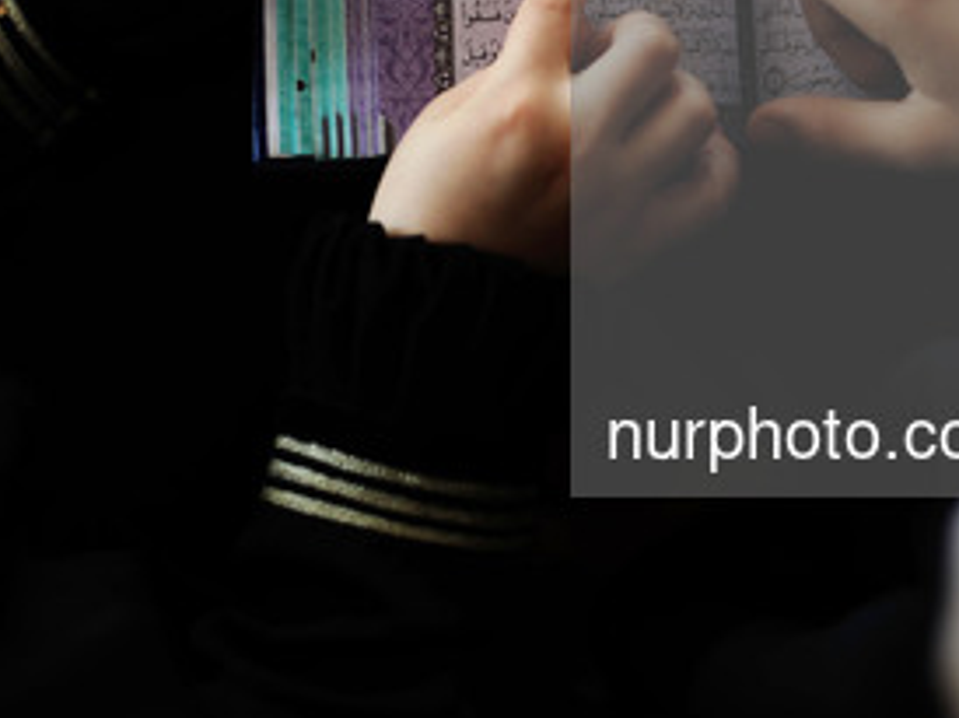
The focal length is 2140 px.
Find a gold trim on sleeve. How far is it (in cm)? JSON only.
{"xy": [386, 523], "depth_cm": 57.7}
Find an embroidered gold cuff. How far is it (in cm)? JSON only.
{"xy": [397, 499], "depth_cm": 57.7}
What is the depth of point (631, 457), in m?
0.70
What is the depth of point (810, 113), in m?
0.66
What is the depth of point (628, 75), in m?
0.62
